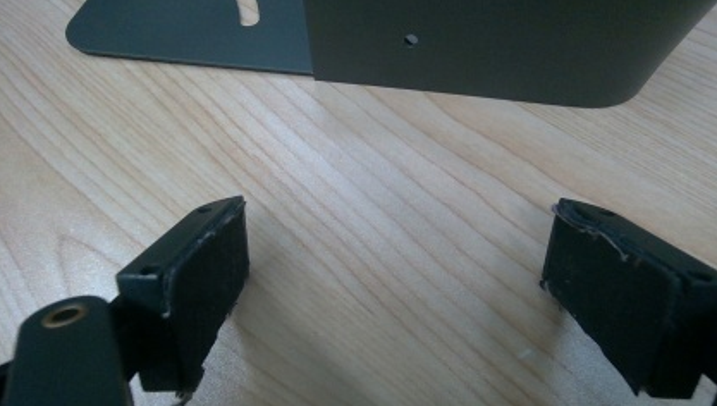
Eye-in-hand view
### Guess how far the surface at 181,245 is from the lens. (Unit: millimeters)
66 mm.

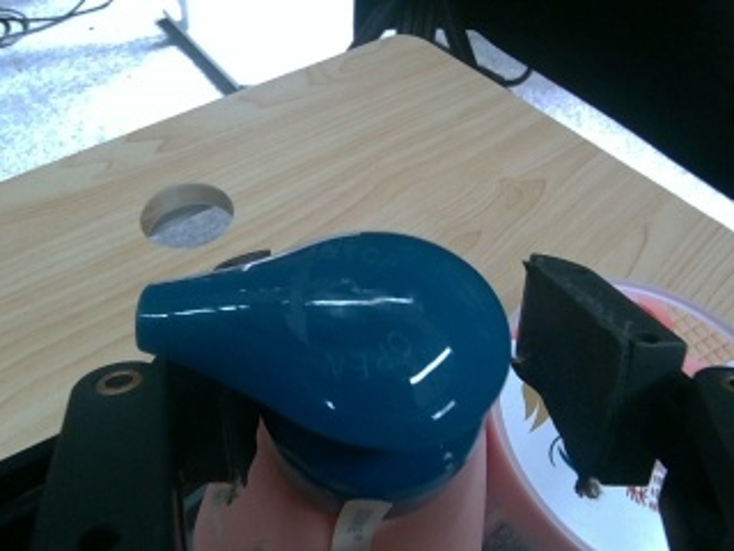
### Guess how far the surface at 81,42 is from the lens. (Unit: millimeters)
1434 mm.

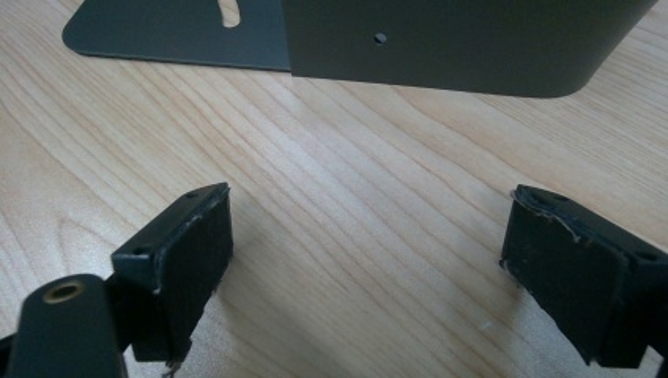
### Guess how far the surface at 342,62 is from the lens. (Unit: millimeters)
126 mm.

